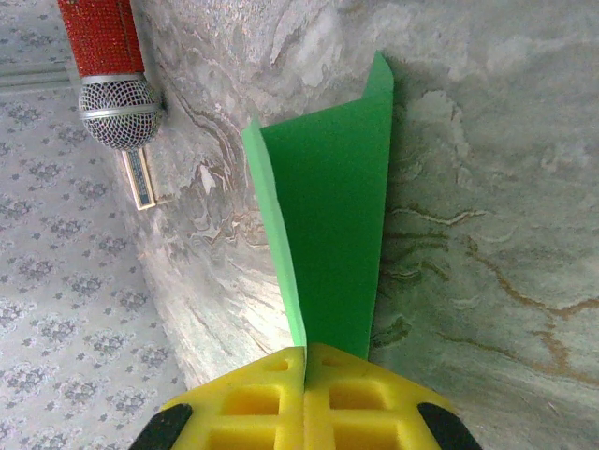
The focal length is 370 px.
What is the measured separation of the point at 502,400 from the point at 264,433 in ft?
0.222

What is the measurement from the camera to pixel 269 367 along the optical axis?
0.259 ft

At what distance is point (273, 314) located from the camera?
204 mm

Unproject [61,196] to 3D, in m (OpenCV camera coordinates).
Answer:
(-0.450, -0.054, 0.681)

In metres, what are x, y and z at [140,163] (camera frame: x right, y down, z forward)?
(-0.153, -0.059, 0.348)

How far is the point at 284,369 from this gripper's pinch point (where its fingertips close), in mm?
17

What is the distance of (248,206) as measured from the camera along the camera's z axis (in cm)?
18.6

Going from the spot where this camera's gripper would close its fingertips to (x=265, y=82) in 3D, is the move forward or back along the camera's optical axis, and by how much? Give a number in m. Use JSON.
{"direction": "forward", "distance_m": 0.044}

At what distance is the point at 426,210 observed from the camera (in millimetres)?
94

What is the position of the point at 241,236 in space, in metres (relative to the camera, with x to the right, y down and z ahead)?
(-0.033, 0.006, 0.207)

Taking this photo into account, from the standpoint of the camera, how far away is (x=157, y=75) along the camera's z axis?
241 millimetres

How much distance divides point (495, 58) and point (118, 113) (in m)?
0.214

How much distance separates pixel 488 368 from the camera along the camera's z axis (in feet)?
0.305

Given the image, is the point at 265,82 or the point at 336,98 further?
the point at 265,82

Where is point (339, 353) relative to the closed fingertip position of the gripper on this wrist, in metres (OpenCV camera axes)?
(0.008, -0.006, -0.009)

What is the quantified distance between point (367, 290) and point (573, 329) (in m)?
0.053

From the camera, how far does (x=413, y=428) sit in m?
0.056

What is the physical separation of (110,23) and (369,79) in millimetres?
191

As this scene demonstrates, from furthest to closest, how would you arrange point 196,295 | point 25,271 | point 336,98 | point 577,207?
point 25,271 → point 196,295 → point 336,98 → point 577,207

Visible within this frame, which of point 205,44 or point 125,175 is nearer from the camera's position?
point 205,44

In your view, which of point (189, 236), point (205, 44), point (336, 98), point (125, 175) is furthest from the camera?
point (125, 175)

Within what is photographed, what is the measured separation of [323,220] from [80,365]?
71.8cm

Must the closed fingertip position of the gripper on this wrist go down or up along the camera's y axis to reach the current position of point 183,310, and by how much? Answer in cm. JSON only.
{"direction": "down", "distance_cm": 6.9}

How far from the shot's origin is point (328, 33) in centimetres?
10.3

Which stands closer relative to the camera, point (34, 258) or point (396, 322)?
point (396, 322)

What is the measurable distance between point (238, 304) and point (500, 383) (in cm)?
18.6

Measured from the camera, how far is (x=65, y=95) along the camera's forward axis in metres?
0.717
